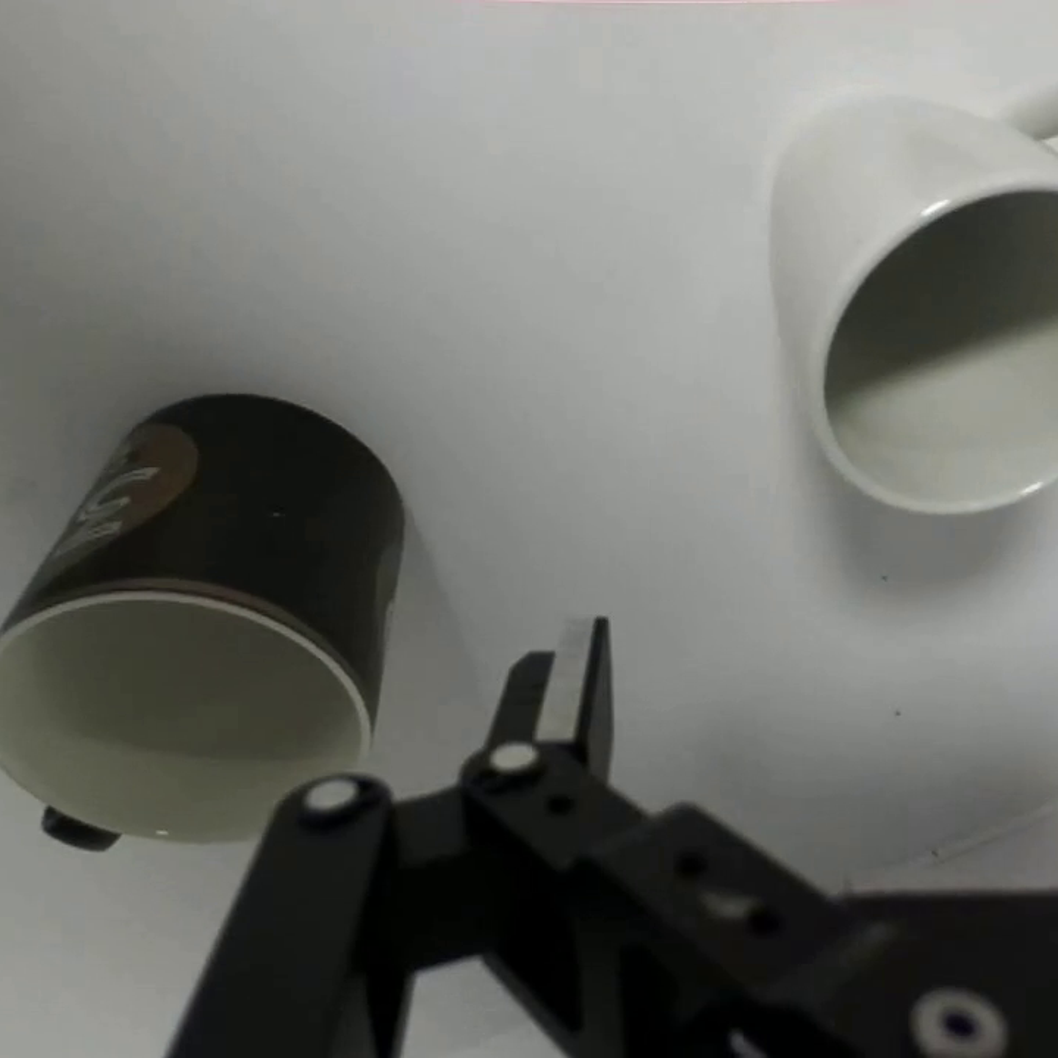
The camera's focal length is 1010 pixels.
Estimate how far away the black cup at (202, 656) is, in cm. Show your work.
Real size ≈ 13.7 cm
Endpoints: (79, 845), (349, 433)
Apparent size = sqrt((349 - 79)^2 + (845 - 433)^2) = 493 px
Depth = focal length * real size / apparent size = 1010 * 13.7 / 493 = 28.1 cm
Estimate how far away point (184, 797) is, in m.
0.275
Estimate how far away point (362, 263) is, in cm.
27.1
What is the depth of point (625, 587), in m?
0.350
